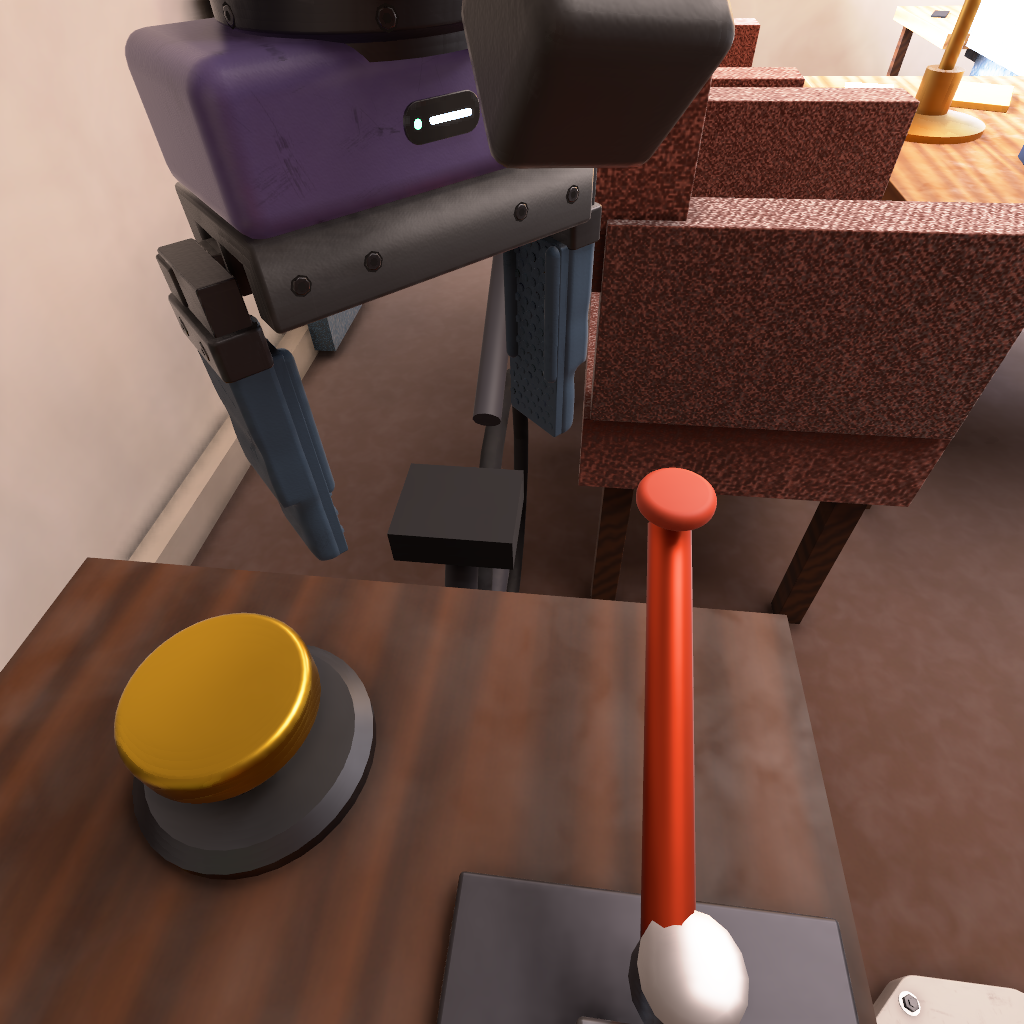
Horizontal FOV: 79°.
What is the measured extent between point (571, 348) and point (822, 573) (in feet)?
3.607

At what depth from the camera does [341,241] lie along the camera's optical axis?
0.133 metres

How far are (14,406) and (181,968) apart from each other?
1119mm

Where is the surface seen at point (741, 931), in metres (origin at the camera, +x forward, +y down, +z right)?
(0.221, 0.151, 0.082)

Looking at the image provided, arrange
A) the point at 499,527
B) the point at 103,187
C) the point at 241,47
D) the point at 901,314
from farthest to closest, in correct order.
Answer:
1. the point at 103,187
2. the point at 901,314
3. the point at 499,527
4. the point at 241,47

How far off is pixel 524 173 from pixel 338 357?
1.976 meters

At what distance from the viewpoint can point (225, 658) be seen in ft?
0.814

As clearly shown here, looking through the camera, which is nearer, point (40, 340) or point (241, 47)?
point (241, 47)

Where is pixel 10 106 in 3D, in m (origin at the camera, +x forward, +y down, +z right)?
(0.982, -0.646, -0.799)

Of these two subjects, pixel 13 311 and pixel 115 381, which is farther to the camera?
pixel 115 381

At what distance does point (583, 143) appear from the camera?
0.078 m

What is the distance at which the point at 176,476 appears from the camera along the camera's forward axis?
145.5 centimetres

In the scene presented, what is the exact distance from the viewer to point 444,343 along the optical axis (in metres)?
2.042

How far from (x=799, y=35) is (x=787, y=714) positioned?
4644 millimetres

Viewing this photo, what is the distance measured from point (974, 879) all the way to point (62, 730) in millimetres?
1229

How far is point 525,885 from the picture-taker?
23.3 cm

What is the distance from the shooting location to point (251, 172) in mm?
115

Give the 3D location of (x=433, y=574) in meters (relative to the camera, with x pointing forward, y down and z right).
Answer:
(1.383, 0.140, -0.176)

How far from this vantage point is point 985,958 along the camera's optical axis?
0.884 m

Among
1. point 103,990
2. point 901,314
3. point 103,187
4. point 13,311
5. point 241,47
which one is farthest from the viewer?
point 103,187

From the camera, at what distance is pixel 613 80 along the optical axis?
68 millimetres

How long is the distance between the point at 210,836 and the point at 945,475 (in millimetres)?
1806

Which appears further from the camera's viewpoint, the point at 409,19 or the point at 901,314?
the point at 901,314
